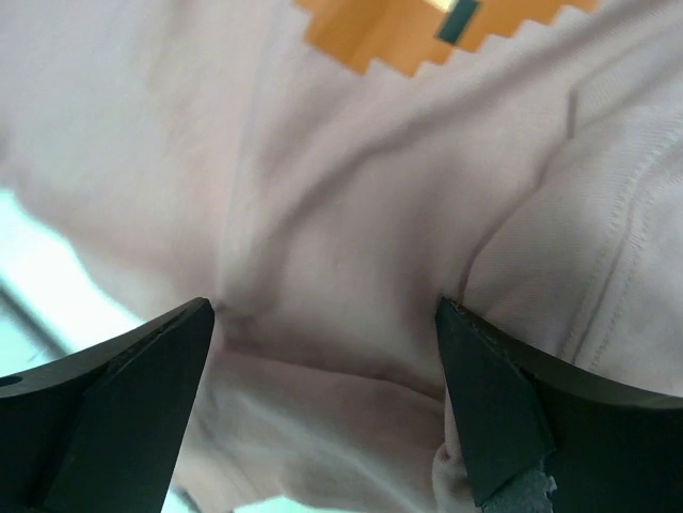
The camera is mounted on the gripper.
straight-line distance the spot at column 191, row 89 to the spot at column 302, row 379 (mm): 120
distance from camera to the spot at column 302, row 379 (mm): 161
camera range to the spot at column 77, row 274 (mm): 200
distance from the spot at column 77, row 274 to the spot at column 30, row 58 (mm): 96
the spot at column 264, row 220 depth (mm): 150
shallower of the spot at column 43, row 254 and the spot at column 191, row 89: spot at column 191, row 89
